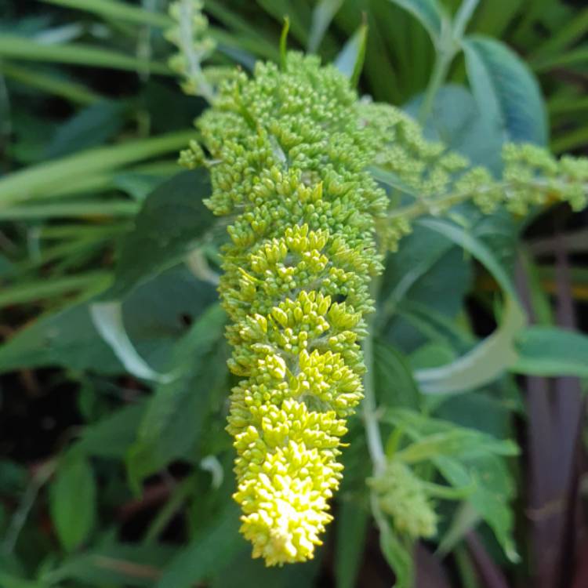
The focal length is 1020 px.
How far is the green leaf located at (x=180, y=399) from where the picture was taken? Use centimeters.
29.1cm

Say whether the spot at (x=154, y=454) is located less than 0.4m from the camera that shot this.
yes

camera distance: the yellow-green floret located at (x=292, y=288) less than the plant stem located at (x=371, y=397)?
yes

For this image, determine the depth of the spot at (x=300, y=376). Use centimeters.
18.8cm

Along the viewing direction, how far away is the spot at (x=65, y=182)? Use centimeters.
37.8cm

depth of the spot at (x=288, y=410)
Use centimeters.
18.6cm

